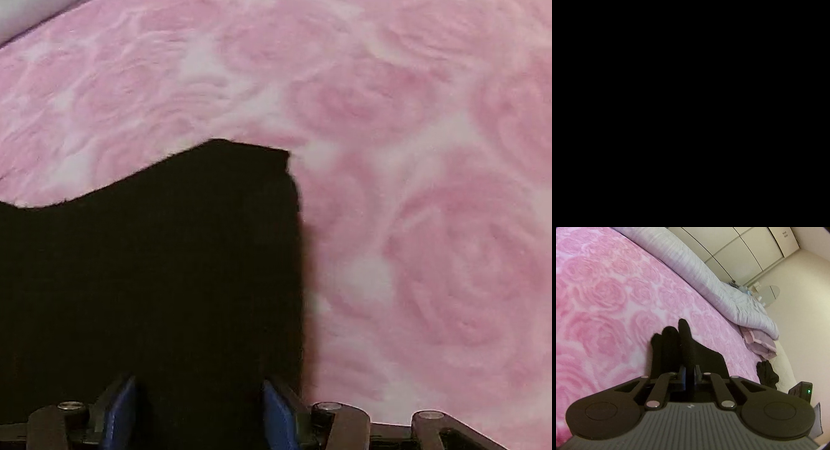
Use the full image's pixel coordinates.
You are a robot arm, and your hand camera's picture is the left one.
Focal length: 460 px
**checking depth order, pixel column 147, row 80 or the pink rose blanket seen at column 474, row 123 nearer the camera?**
pink rose blanket seen at column 474, row 123

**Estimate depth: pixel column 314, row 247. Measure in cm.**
23.1

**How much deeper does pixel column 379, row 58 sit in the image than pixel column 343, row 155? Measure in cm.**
5.3

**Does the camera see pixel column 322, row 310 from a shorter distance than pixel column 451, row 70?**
Yep

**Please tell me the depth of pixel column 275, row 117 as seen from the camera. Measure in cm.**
32.1

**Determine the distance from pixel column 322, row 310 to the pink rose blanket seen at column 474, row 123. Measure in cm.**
15.2

